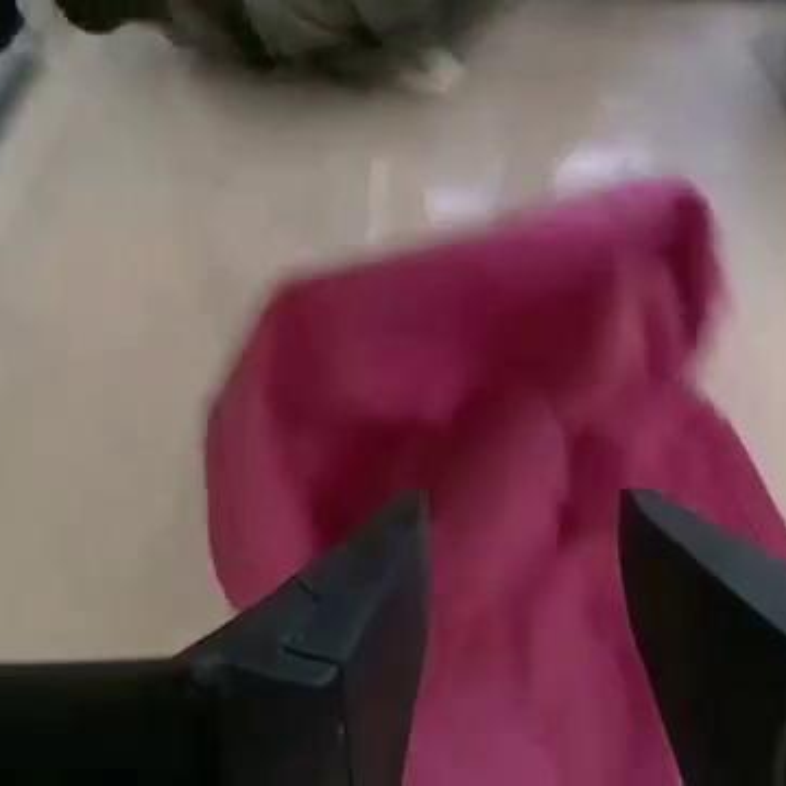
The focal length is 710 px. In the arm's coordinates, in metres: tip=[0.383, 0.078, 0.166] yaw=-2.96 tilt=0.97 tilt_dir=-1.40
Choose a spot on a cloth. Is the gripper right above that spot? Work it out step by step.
Cloth: pixel (503, 319)
Going straight down, the gripper lands at: (487, 712)
Offset right in the image ≈ 0.008 m
Offset up in the image ≈ 0.148 m
Image right, in the arm's axes = (cos(yaw), sin(yaw)) = (cos(-2.96), sin(-2.96)) = (-0.984, -0.181)
Image up, in the arm's axes = (-sin(yaw), cos(yaw)) = (0.181, -0.984)
Move = offset right · image right + offset up · image up = 0.008 · (-0.984, -0.181) + 0.148 · (0.181, -0.984) = (0.019, -0.147) m
New position = tip + move = (0.383, 0.078) + (0.019, -0.147) = (0.402, -0.069) m
Length of the move = √(0.019² + (-0.147)²) = 0.148 m
Lined up (within 0.02 m)? 0.148 ≥ 0.02, so no
